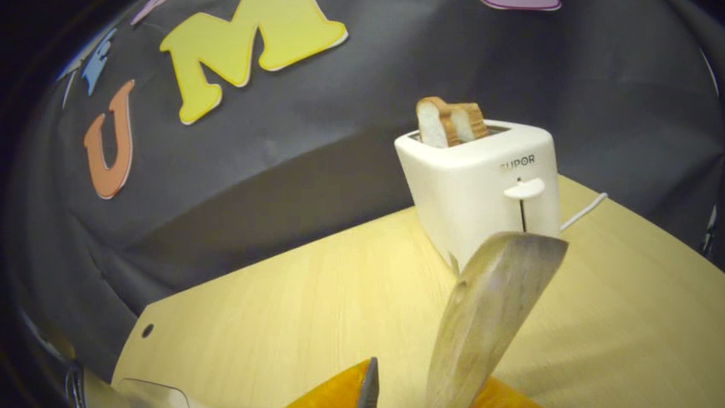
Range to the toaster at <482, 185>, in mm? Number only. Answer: 216
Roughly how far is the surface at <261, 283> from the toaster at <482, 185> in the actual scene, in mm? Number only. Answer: 402
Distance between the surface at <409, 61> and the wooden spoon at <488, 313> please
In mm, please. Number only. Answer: 414
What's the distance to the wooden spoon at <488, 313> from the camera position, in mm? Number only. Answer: 69
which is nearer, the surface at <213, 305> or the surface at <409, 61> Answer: surface at <409, 61>
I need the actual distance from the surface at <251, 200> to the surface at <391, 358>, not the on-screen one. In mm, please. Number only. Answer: 413
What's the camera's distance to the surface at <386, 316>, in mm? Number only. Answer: 281
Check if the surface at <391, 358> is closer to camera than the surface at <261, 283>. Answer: Yes.
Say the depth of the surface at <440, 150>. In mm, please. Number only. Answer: 262
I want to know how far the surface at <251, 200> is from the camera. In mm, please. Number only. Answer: 512
